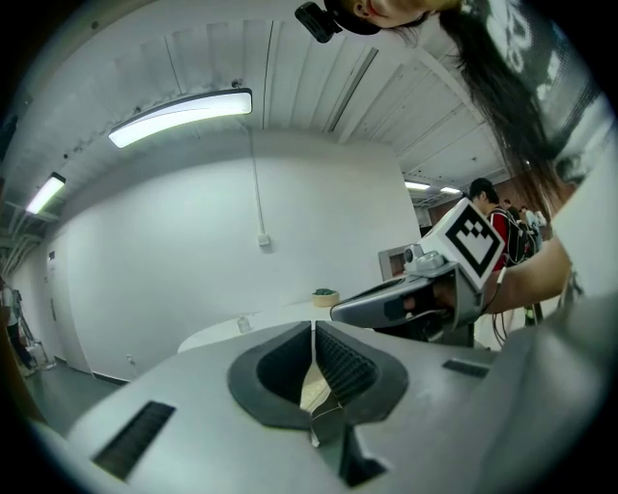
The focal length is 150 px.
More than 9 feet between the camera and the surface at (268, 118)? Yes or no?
No.
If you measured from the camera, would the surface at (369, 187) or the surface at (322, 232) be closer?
surface at (322, 232)
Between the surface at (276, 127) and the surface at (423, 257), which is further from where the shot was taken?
surface at (276, 127)
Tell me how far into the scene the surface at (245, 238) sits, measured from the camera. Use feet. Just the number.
3.8
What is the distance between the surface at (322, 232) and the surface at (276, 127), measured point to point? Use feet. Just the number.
4.4
